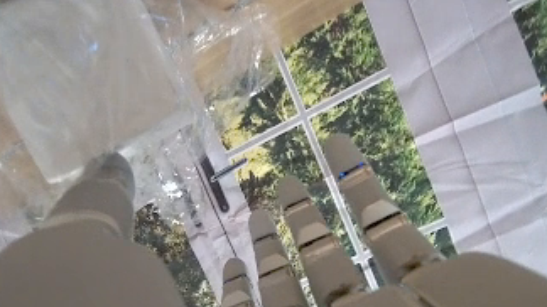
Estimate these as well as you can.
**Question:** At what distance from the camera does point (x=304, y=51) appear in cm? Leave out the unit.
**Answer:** 51.8

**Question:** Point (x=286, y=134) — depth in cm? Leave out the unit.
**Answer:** 52.3

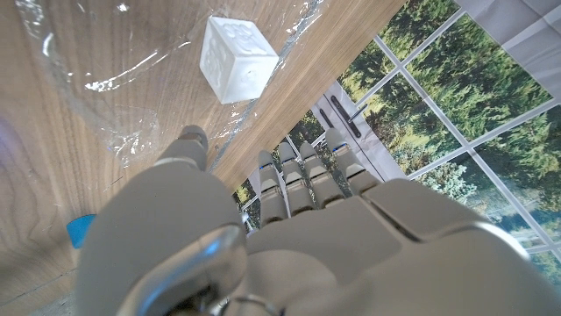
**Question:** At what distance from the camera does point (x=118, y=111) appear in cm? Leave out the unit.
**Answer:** 20.2

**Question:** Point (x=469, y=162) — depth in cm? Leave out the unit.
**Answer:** 38.1

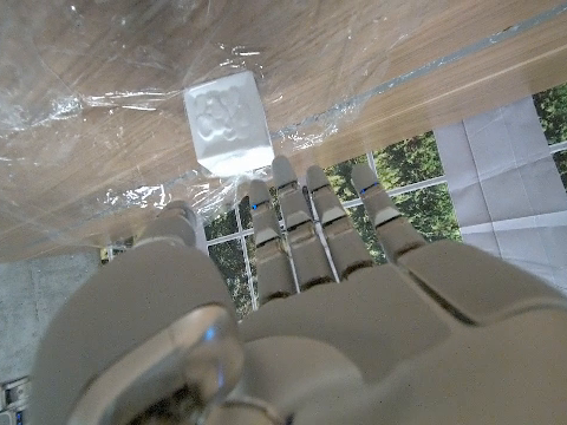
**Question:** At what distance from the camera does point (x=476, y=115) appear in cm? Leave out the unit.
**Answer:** 46.9

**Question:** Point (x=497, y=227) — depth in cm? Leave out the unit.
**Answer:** 45.0

